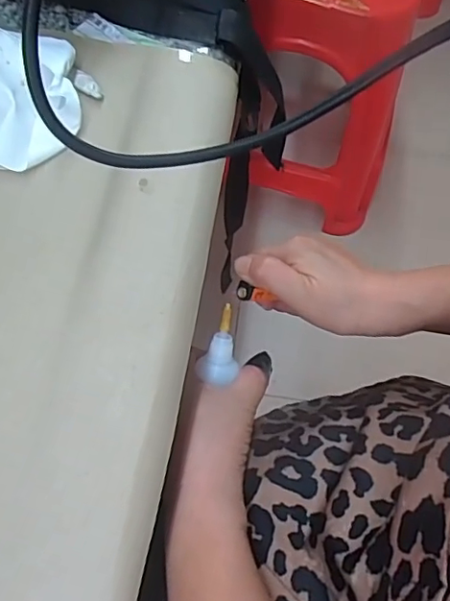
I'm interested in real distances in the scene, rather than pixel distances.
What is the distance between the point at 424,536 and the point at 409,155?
1.158 m

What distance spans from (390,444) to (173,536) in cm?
13.5

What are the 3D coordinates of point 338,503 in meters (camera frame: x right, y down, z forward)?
(0.063, 0.112, 0.320)

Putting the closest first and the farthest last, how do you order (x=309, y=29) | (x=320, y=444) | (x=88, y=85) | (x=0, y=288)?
(x=0, y=288), (x=88, y=85), (x=320, y=444), (x=309, y=29)

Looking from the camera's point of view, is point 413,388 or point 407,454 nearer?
point 407,454

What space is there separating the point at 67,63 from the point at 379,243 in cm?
112.4

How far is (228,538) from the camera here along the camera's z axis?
0.986 ft

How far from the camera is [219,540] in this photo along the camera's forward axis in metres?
0.298

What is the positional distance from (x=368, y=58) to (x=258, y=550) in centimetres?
70.2

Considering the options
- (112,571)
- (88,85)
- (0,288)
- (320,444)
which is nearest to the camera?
(112,571)

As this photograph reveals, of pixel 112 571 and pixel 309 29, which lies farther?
pixel 309 29

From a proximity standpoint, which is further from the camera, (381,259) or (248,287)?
(381,259)

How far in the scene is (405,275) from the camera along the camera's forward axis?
37.3 centimetres

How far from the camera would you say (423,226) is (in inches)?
51.88

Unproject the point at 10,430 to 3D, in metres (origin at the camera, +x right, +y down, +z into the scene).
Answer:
(-0.094, 0.057, 0.248)

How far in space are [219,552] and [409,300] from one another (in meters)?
0.188

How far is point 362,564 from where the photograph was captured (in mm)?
282

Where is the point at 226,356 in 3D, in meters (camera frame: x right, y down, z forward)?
(0.001, 0.037, 0.382)

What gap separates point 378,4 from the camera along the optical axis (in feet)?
2.419

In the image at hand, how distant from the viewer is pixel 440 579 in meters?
0.199

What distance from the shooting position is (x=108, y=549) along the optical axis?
23.2 cm

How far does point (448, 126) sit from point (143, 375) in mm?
1174

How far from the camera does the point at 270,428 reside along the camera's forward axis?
405mm
